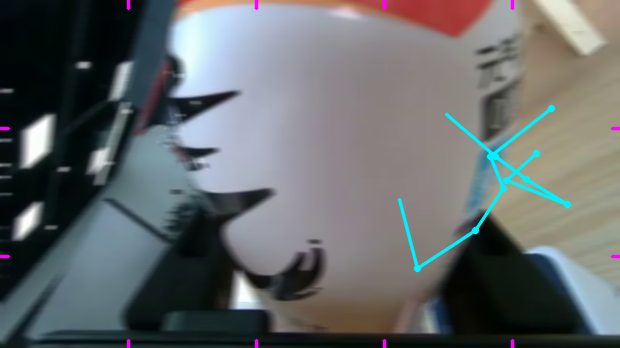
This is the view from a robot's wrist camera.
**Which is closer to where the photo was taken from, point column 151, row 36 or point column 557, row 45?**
Point column 557, row 45.

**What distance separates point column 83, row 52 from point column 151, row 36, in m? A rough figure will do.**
2.0 metres.

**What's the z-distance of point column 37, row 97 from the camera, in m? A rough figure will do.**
3.1 metres.

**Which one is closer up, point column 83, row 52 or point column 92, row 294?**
Point column 92, row 294.

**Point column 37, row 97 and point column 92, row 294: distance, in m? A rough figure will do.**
3.3 metres.

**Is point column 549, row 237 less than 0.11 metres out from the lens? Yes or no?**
No.

